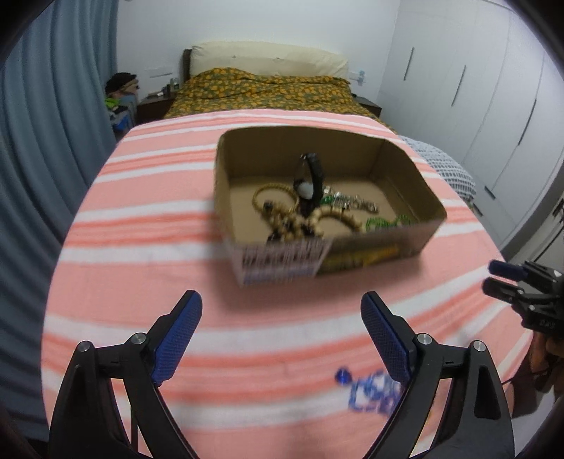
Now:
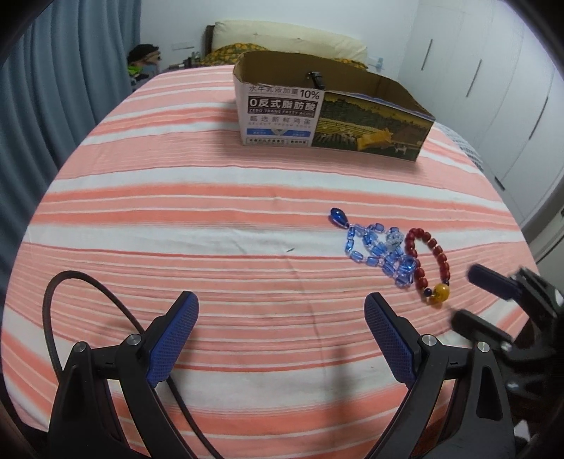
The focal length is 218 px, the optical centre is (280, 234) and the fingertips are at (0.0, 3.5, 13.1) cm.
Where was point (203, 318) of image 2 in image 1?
out of view
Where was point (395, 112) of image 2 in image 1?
[407, 233]
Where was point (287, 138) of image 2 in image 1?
[288, 276]
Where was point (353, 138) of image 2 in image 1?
[359, 260]
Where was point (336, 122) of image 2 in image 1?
[342, 254]
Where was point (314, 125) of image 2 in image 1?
[319, 265]
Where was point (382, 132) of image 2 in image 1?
[390, 248]
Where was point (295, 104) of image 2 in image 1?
[298, 255]
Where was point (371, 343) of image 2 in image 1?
out of view
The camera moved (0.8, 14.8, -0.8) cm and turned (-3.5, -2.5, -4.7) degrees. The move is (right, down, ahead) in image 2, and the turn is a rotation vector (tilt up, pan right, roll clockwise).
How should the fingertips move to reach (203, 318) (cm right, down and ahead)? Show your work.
Same point in image 1: out of view, so can't triangulate
Depth by eye ≈ 12.6 cm
Right of the camera ≈ -4.9 cm
Down from the camera ≈ 5.4 cm
Offset = (right, down, depth) − fingertips = (-4.9, 5.4, 12.6) − (0.0, 3.5, 13.1) = (-4.9, 1.9, -0.5) cm
Between the fingers? maybe
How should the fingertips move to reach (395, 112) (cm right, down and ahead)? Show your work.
Same point in image 1: (407, 233)
Lens distortion: too large to triangulate
Depth by eye ≈ 21.6 cm
Right of the camera ≈ 14.5 cm
Down from the camera ≈ -15.3 cm
Offset = (right, down, depth) − fingertips = (14.5, -15.3, 21.6) − (0.0, 3.5, 13.1) = (14.5, -18.8, 8.5) cm
Between the fingers? no
